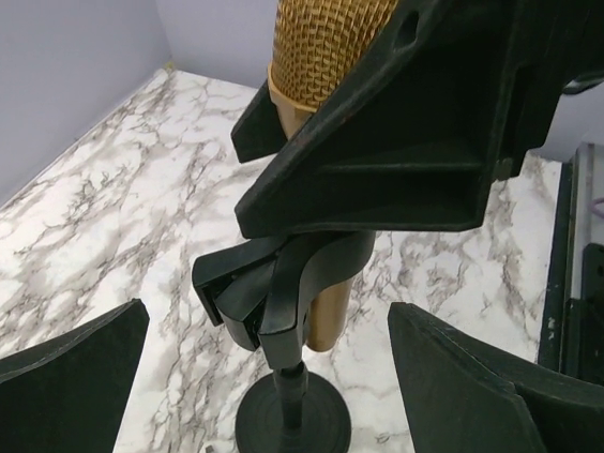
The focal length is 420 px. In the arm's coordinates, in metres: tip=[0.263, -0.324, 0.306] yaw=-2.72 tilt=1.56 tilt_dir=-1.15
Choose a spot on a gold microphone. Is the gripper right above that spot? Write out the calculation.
Gold microphone: pixel (323, 36)
Where the gripper would land: (271, 328)
Gap right in the picture ≈ 0.021 m
Gap up in the picture ≈ 0.047 m
Picture right, in the arm's axes = (cos(yaw), sin(yaw)) = (cos(-2.72), sin(-2.72)) = (-0.912, -0.409)
Picture up, in the arm's axes = (-sin(yaw), cos(yaw)) = (0.409, -0.912)
Move = gap right × picture right + gap up × picture up = 0.021 × (-0.912, -0.409) + 0.047 × (0.409, -0.912) = (0.000, -0.051) m
Target = tip + move = (0.263, -0.324) + (0.000, -0.051) = (0.263, -0.375) m
Length of the move = √(0.000² + (-0.051)²) = 0.051 m
Lined up (within 0.02 m)? 0.051 ≥ 0.02, so no
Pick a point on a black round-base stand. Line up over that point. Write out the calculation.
Black round-base stand: pixel (292, 423)
Where the gripper would land: (271, 328)
Gap right in the picture ≈ -0.001 m
Gap up in the picture ≈ 0.045 m (measured parallel to the ground, though from here the point appears below the landing spot)
Picture right, in the arm's axes = (cos(yaw), sin(yaw)) = (cos(-2.72), sin(-2.72)) = (-0.912, -0.409)
Picture up, in the arm's axes = (-sin(yaw), cos(yaw)) = (0.409, -0.912)
Move = gap right × picture right + gap up × picture up = -0.001 × (-0.912, -0.409) + 0.045 × (0.409, -0.912) = (0.019, -0.041) m
Target = tip + move = (0.263, -0.324) + (0.019, -0.041) = (0.282, -0.365) m
Length of the move = √(0.019² + (-0.041)²) = 0.045 m
Lined up already (within 0.02 m)? 0.045 ≥ 0.02, so no
